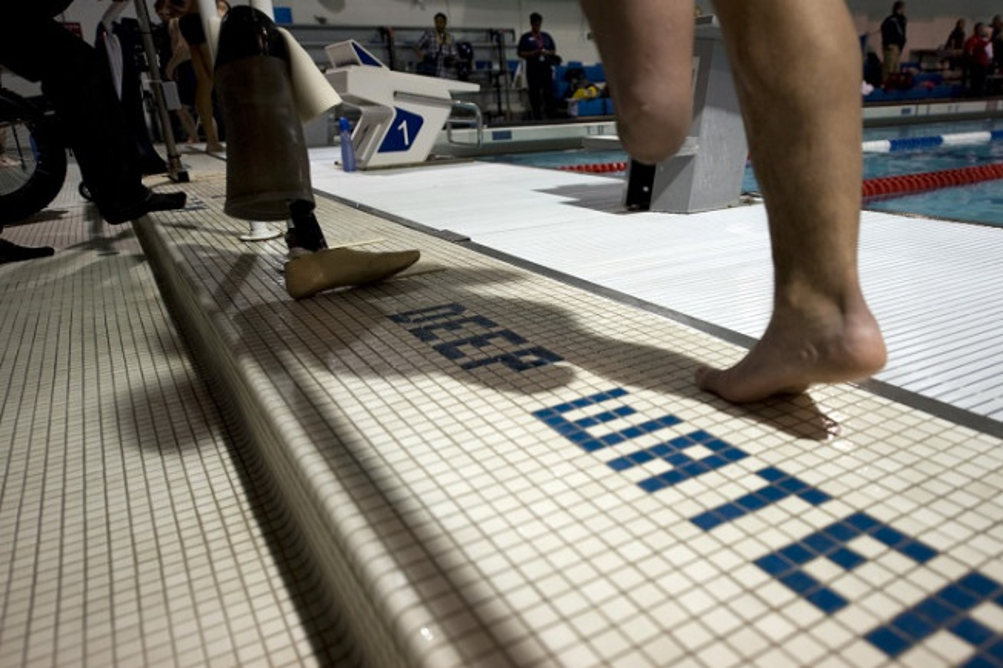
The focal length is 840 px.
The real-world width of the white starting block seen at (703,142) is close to 0.45 m.
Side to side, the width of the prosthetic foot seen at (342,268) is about 0.07 m.
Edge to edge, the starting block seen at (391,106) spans 0.57 m.
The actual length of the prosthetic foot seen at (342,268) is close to 0.25 m.
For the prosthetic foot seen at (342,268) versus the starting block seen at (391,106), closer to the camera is the prosthetic foot.
